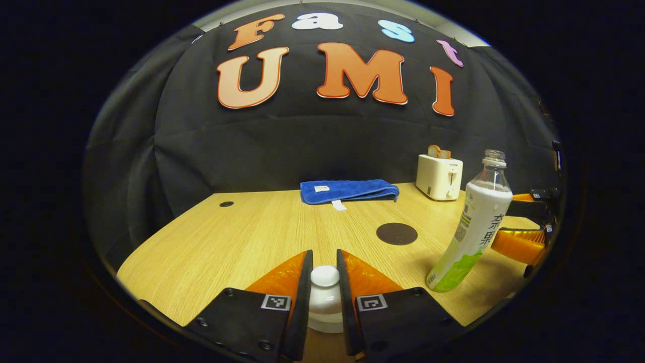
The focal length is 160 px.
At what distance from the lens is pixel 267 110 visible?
1.730 feet

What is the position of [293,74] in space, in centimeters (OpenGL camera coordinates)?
(-10.8, 47.9, -46.7)

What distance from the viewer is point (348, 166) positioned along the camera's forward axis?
0.64 metres

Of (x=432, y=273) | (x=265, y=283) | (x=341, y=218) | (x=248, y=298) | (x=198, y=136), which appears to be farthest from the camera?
(x=198, y=136)

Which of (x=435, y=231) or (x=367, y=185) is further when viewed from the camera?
(x=367, y=185)

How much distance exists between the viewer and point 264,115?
0.54 metres

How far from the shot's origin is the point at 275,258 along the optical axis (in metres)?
0.27

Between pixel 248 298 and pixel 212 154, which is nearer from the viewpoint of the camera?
pixel 248 298

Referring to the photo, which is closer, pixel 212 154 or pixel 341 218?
pixel 341 218

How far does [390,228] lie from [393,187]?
221 mm

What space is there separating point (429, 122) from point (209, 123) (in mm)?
938

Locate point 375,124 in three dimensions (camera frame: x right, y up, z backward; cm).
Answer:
(21.0, 26.9, -56.2)

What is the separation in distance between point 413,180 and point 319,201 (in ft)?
1.55

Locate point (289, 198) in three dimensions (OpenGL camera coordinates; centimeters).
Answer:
(-12.2, -5.5, -61.0)

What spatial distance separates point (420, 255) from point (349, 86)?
631 mm

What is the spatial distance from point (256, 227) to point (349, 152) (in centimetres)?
45.5

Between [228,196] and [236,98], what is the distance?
1.551ft

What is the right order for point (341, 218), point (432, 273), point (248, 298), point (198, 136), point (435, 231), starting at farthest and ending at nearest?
point (198, 136) → point (341, 218) → point (435, 231) → point (432, 273) → point (248, 298)

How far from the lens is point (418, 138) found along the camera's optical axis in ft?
1.90

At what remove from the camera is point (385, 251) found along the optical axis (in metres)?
0.27

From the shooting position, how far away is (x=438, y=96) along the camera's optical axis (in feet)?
1.57

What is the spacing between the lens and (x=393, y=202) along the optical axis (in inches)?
20.15

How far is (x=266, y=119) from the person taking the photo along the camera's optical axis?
544 millimetres
